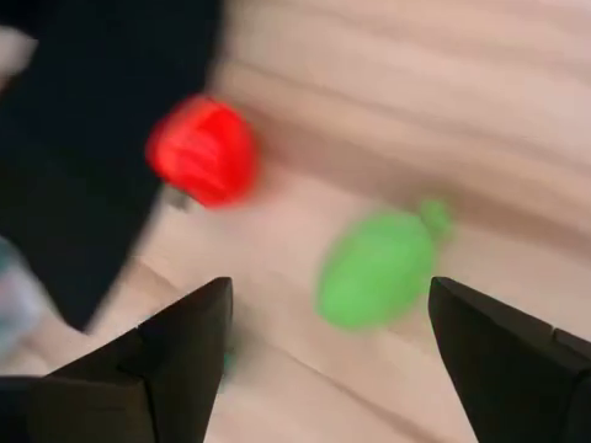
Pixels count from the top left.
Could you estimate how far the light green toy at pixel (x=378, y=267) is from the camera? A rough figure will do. The light green toy at pixel (x=378, y=267) sits about 187 millimetres away.
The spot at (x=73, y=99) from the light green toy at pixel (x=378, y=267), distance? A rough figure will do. I get 263 millimetres.
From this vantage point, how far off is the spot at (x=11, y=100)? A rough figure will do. It's roughly 323 millimetres from the lens.
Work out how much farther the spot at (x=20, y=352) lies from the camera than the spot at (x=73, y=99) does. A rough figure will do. Roughly 93 millimetres.
